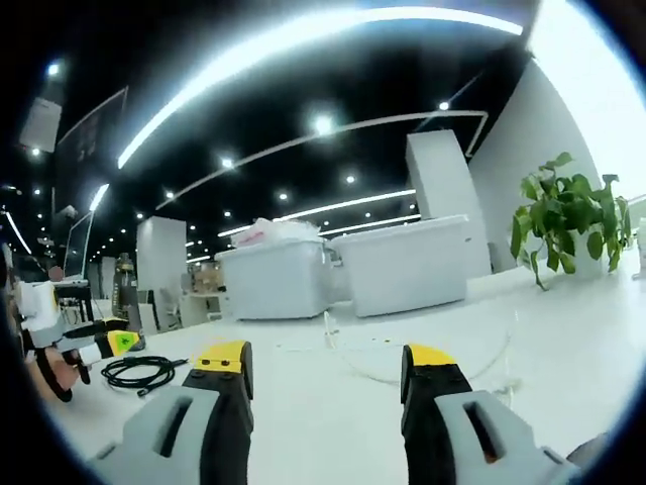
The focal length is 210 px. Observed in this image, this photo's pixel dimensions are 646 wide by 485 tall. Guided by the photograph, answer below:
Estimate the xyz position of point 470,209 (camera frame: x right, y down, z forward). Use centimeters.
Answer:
(181.6, -44.5, 236.2)

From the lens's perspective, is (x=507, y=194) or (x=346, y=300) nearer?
(x=346, y=300)

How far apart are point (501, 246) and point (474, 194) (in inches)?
51.43

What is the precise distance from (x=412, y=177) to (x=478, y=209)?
125.3 cm

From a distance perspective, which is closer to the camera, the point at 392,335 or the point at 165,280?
the point at 392,335

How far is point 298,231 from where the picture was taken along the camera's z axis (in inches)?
31.10

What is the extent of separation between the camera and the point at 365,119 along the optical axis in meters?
2.618

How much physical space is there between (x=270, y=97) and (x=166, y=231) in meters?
4.034

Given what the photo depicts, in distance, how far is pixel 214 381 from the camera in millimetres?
64

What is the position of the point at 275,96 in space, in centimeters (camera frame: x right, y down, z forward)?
(-69.1, -176.3, 205.3)

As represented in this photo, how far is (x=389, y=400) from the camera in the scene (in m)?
0.178

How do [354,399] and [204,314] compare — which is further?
[204,314]

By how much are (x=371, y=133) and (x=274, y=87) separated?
5.601ft

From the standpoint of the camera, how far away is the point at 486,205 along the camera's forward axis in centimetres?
323.6

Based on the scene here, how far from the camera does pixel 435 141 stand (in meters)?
2.579

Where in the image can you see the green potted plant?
(563, 219)

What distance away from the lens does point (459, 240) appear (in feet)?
1.708

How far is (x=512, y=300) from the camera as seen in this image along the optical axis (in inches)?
14.47
